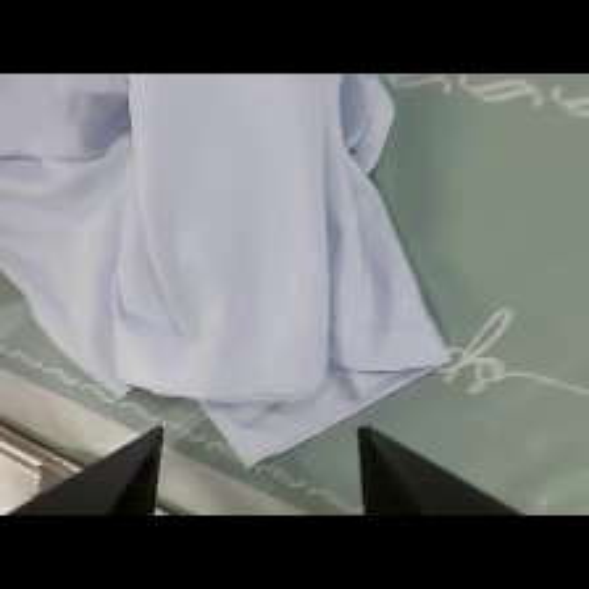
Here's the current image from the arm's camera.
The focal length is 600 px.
How far away from the viewer does the point at (566, 224) sit? Use millimeters. Digits only. 242
How far is the point at (422, 356) from where the picture was taken? Use millimeters. Digits only. 288
If I'm looking through this camera, how far away is the point at (198, 437)? Use millimeters. Digits only. 390
Camera distance of the point at (203, 474)? Use millimeters. Digits only. 402
Between the point at (566, 224) and the point at (422, 356), what's the distance? Use millimeters. Digits only. 85
Depth of the point at (209, 390) from the viewer? Use millimeters. Digits only. 325
Let me know the depth of the point at (456, 471). Use millimeters. Digits only. 306
